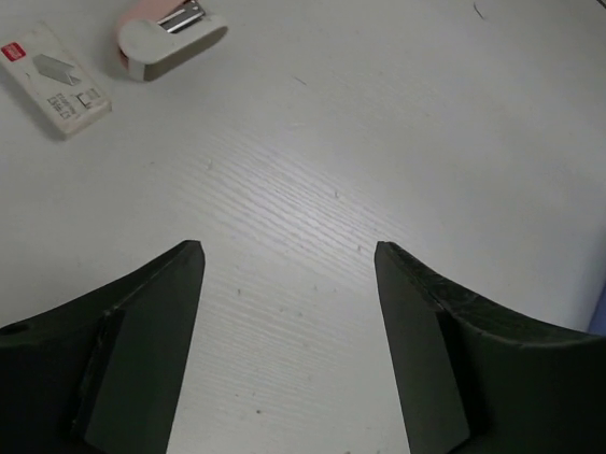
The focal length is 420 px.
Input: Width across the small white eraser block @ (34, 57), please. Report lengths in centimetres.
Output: 2.9
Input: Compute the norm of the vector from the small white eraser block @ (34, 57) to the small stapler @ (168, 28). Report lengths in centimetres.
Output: 7.0
